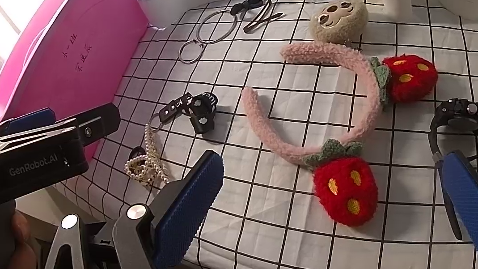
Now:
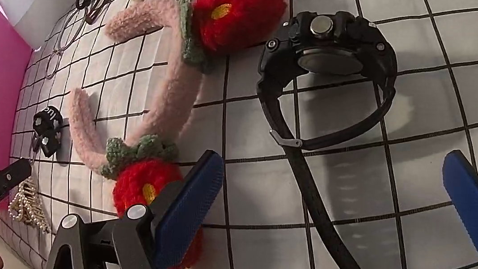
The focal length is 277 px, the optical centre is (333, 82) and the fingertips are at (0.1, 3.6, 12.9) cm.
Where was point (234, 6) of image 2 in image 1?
[415, 78]
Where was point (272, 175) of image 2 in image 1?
[420, 176]
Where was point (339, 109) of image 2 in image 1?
[457, 147]
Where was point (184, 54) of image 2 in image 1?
[382, 98]
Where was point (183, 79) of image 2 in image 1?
[378, 113]
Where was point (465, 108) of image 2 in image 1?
out of view
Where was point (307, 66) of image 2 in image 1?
[450, 123]
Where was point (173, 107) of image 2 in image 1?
[371, 128]
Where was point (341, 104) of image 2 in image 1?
[458, 144]
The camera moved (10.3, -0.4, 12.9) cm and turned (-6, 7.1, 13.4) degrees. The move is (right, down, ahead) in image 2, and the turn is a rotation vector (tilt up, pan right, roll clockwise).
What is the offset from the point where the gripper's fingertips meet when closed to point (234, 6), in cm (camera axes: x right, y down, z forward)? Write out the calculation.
Same point in image 1: (415, 78)
Lens distortion: too large to triangulate
Depth ≈ 15.4 cm
Right of the camera ≈ -5.9 cm
Down from the camera ≈ -4.6 cm
From the fingertips = (right, down, depth) - fingertips = (-5.9, -4.6, 15.4) - (0.1, 3.6, 12.9) = (-6.0, -8.2, 2.5) cm
If I closed now, would that point be between the fingertips? no
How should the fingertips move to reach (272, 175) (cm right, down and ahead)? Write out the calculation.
Same point in image 1: (420, 176)
Lens distortion: too large to triangulate
Depth ≈ 14.4 cm
Right of the camera ≈ -3.3 cm
Down from the camera ≈ 5.1 cm
From the fingertips = (right, down, depth) - fingertips = (-3.3, 5.1, 14.4) - (0.1, 3.6, 12.9) = (-3.4, 1.5, 1.5) cm
If I closed now, would that point be between the fingertips? maybe
